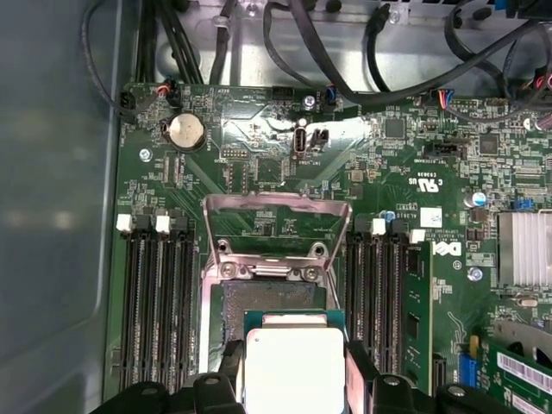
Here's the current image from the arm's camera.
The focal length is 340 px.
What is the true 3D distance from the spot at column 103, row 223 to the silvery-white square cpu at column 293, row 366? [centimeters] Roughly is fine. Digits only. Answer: 13
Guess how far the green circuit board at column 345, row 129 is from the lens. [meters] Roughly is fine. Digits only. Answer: 0.20
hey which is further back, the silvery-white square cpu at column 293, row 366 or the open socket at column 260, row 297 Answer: open socket
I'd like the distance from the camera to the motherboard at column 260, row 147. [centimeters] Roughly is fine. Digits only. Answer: 20
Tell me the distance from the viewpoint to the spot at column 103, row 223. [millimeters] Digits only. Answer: 189
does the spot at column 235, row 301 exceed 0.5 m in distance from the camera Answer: No
